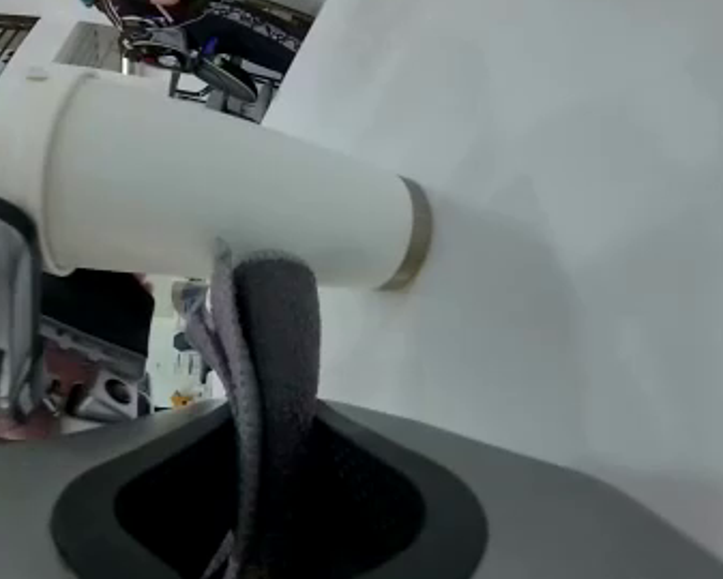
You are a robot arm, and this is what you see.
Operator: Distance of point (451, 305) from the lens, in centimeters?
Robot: 15 cm
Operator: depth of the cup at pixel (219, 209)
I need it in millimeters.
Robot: 105 mm
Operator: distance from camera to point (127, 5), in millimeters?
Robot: 989 mm
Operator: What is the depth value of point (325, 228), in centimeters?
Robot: 13 cm
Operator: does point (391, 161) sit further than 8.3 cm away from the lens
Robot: yep
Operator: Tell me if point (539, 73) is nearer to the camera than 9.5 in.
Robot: yep
